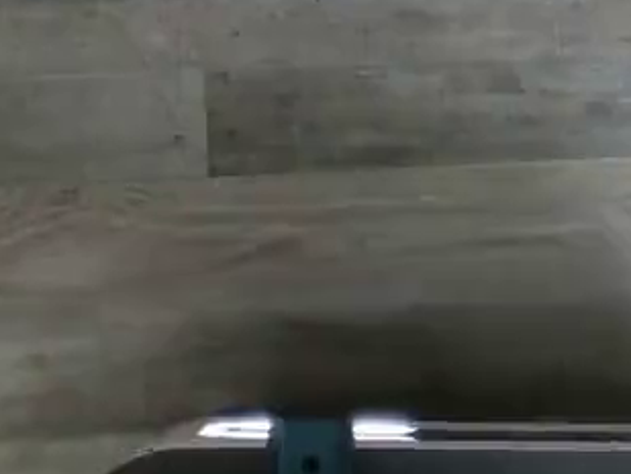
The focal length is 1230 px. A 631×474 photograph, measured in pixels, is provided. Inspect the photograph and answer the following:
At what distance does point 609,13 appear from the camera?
0.934 metres

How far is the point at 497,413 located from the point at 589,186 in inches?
7.42

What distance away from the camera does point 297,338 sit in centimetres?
96.3

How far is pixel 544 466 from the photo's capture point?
2.021 feet

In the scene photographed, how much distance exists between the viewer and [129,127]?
978 millimetres

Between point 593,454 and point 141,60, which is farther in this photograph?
point 141,60

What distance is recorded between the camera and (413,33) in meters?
0.951

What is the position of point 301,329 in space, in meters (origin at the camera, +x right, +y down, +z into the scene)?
(-0.011, 0.072, 0.962)

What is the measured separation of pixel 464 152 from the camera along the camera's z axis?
94.6 centimetres

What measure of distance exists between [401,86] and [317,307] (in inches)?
7.22

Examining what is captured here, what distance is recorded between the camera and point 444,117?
37.32 inches

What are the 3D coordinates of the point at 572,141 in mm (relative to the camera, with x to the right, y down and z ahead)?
(199, -73, 936)

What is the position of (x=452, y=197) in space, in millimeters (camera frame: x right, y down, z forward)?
(106, -31, 947)

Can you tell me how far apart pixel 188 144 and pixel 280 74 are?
0.295 feet

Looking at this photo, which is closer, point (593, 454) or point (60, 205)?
point (593, 454)

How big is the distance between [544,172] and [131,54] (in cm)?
33.6

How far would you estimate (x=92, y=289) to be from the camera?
0.982 meters

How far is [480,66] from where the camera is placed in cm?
94.5

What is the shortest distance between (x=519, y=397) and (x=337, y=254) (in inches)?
7.02

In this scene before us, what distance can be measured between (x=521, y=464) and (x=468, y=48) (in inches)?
16.53

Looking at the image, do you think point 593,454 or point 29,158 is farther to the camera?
point 29,158
